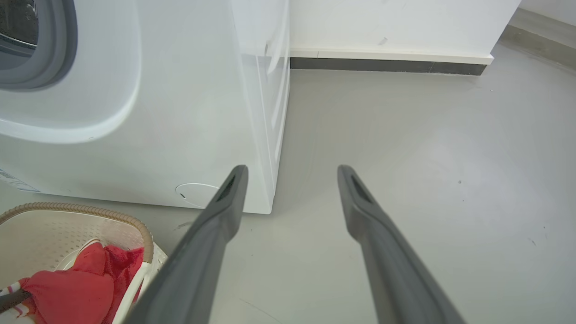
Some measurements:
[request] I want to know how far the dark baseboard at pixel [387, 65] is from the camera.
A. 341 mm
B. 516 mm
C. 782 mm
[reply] C. 782 mm
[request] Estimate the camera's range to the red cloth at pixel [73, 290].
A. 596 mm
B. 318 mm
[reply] B. 318 mm
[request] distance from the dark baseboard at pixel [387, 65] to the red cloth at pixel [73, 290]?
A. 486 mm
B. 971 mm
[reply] B. 971 mm
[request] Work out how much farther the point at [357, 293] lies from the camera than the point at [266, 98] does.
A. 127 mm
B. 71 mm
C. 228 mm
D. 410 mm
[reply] B. 71 mm
